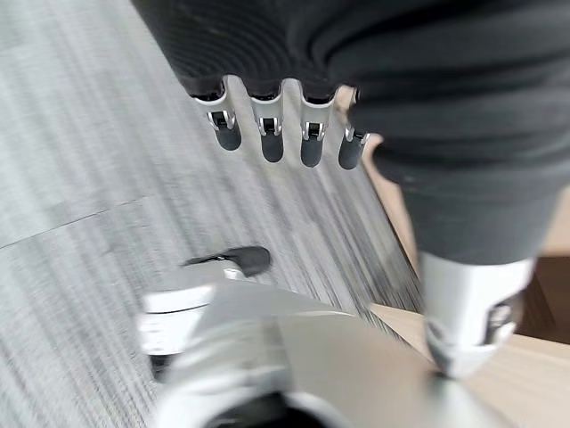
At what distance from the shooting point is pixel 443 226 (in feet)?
0.202

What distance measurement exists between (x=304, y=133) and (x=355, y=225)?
1.836 feet

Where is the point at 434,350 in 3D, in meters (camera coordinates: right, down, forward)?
(0.043, 0.037, 0.085)

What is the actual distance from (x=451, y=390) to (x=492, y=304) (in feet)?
0.137

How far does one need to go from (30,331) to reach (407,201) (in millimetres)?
672

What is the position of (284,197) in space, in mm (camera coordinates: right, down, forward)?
(-16, -75, 658)

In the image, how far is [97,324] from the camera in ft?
1.708

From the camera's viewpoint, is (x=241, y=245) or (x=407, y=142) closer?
(x=407, y=142)

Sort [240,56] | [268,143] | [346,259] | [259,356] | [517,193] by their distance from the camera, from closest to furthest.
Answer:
1. [517,193]
2. [240,56]
3. [259,356]
4. [268,143]
5. [346,259]

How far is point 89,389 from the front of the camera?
50.6 cm

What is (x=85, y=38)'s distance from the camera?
0.562 m

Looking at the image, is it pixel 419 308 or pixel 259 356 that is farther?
pixel 419 308

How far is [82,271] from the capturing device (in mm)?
521

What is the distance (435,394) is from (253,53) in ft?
0.370

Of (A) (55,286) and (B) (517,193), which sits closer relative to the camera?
(B) (517,193)

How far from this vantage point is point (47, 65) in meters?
0.537

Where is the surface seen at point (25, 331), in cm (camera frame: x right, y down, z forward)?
(-46.8, 18.0, 48.7)

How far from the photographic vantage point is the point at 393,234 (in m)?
0.749

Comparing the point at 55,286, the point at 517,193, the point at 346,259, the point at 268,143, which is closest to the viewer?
the point at 517,193

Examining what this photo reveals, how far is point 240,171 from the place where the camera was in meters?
0.631

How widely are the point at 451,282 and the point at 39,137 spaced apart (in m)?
0.708

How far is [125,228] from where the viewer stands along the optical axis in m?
0.549

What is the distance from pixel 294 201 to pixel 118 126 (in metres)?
0.397
